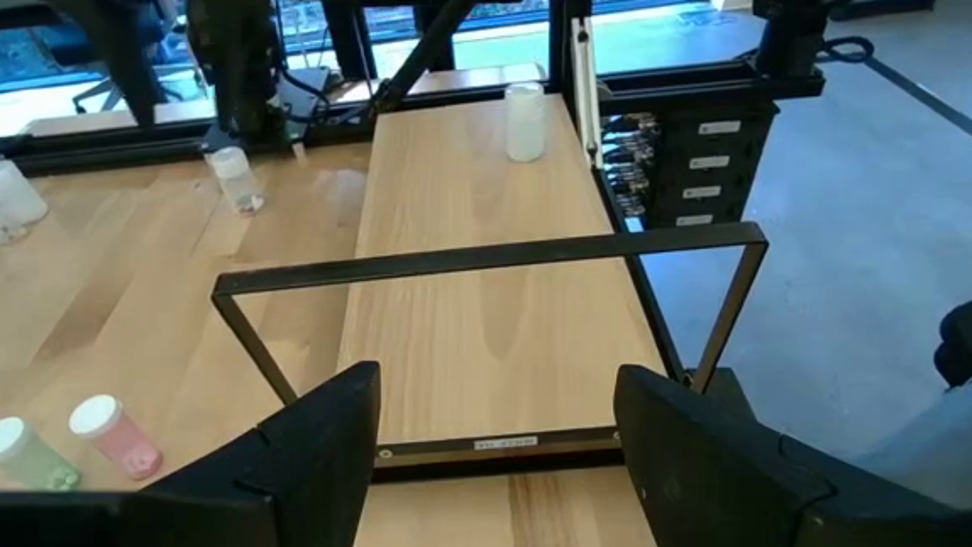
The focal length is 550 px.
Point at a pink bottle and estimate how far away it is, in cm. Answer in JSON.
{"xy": [100, 422], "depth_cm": 31.5}
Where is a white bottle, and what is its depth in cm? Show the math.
Location: (239, 185)
Edge pixels: (221, 149), (254, 212)
Span in pixels = √((254 − 221)² + (212 − 149)²) = 71 px
Real span ≈ 7.0 cm
Distance = focal length × real span / span in pixels = 550 × 7.0 / 71 = 54.2 cm
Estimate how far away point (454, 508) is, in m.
0.321
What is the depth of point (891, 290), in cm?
151.7
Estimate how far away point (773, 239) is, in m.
1.721
